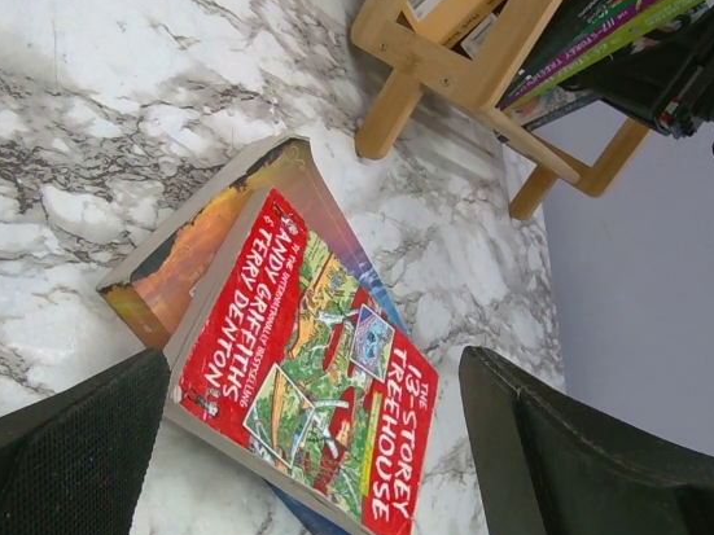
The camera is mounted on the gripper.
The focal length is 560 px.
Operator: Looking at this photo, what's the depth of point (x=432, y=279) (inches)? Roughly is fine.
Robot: 21 inches
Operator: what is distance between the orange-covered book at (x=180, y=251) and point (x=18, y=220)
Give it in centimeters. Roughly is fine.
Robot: 7 centimeters
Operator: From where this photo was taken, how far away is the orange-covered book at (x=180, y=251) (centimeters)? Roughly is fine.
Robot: 27 centimeters
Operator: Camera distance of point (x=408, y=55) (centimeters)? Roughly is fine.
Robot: 44 centimeters
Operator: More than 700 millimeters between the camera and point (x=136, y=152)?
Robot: No
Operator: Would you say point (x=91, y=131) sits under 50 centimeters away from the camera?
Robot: Yes
